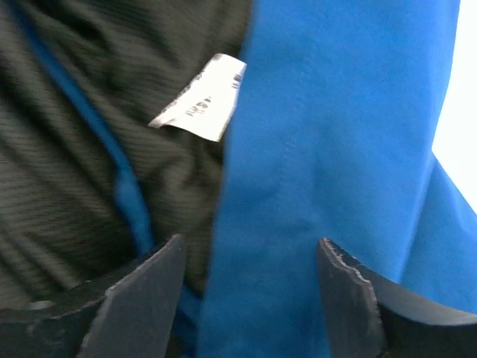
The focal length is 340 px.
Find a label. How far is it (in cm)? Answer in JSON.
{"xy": [199, 108], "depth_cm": 13.8}
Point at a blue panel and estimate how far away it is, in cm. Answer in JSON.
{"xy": [334, 151], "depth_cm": 14.3}
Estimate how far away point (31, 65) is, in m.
0.103
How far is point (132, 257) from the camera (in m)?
0.148
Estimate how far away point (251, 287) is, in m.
0.155
